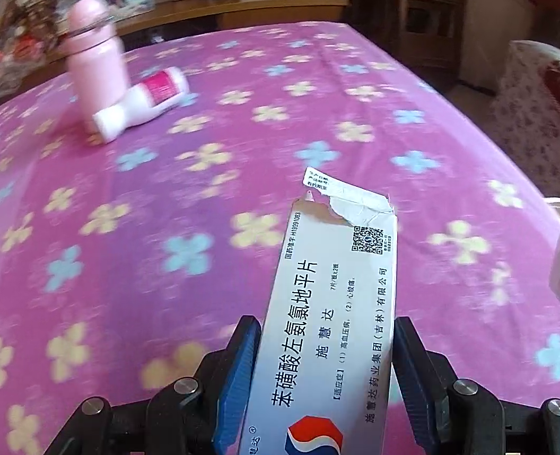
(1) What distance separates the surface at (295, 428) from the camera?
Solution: about 8.8 cm
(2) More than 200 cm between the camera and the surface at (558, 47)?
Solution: no
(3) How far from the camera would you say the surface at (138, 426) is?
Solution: about 6.7 cm
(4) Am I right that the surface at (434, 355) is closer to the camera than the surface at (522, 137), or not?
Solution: yes
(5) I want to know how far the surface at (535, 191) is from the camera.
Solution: about 26.7 cm
